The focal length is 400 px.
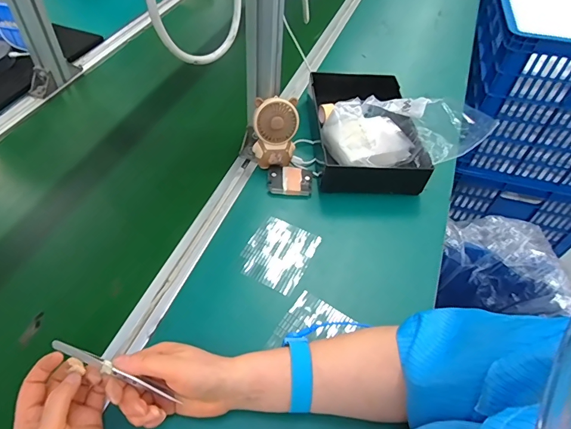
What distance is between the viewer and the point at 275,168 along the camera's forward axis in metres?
0.625

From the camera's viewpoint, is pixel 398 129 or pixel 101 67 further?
pixel 101 67

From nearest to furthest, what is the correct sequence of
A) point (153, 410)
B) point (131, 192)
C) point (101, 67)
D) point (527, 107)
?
point (153, 410) < point (131, 192) < point (101, 67) < point (527, 107)

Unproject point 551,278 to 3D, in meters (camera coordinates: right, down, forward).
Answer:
(0.461, 0.111, 0.730)

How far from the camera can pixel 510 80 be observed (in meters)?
0.976

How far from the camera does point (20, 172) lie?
0.656 metres

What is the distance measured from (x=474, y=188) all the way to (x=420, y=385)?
1027 millimetres

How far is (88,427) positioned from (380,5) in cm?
109.7

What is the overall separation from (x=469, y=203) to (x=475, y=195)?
3.4 cm

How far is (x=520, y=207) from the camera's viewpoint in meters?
1.225

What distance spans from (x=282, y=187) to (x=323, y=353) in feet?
0.909

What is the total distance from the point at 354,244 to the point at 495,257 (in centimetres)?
33.3

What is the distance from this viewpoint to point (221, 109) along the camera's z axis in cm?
71.7

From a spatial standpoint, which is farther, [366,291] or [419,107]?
[419,107]

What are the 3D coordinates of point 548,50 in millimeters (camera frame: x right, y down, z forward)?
(561, -351, 896)

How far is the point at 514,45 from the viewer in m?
0.912

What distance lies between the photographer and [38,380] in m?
0.370

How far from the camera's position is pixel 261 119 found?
23.43 inches

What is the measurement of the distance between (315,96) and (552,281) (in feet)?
1.719

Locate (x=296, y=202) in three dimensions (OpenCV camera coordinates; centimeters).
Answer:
(1.6, -1.8, 59.9)

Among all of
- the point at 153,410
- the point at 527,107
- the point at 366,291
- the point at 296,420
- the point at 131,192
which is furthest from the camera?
the point at 527,107

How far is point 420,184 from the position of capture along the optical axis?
1.993ft

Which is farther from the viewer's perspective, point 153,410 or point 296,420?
point 296,420
